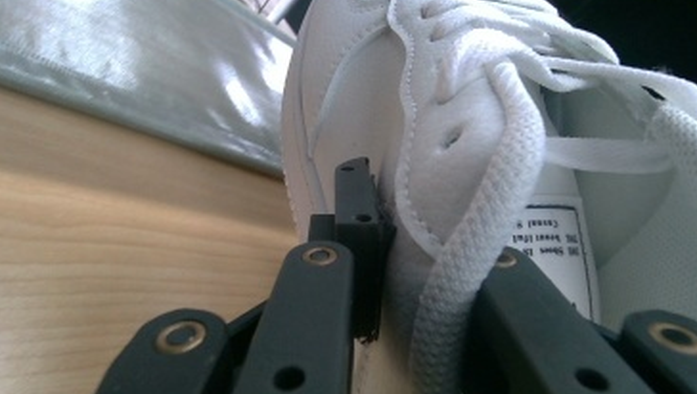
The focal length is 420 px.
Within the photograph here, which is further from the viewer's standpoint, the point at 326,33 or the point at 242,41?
the point at 242,41

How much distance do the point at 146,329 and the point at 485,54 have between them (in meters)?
0.093

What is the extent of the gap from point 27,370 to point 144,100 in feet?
0.595

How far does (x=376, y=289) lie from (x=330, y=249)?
1.7cm

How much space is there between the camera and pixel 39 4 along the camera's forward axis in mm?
265

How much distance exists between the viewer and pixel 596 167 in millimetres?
120

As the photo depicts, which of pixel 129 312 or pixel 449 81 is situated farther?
pixel 129 312

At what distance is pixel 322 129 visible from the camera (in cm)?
15.2

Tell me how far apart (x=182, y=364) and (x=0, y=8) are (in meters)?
0.288

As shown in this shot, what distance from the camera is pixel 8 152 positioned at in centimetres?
19.8

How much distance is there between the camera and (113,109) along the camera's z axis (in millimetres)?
256

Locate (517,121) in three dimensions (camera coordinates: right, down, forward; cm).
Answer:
(3.4, -1.5, 8.2)

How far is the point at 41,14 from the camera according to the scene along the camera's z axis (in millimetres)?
260

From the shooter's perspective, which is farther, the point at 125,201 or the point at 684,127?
the point at 125,201

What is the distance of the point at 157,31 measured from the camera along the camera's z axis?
1.114 ft

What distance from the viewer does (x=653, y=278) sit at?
0.112 metres

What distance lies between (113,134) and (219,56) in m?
0.168

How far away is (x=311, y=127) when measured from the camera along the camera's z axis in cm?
15.4

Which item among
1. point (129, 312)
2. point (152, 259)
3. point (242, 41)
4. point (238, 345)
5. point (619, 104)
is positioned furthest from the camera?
point (242, 41)

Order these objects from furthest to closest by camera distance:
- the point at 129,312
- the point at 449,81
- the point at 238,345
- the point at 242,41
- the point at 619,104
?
the point at 242,41 → the point at 129,312 → the point at 619,104 → the point at 449,81 → the point at 238,345

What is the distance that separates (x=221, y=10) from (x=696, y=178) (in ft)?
1.484

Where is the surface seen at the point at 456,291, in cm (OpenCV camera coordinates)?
(1.9, 1.7, 7.3)

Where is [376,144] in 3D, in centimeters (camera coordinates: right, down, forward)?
(0.8, -1.6, 12.5)
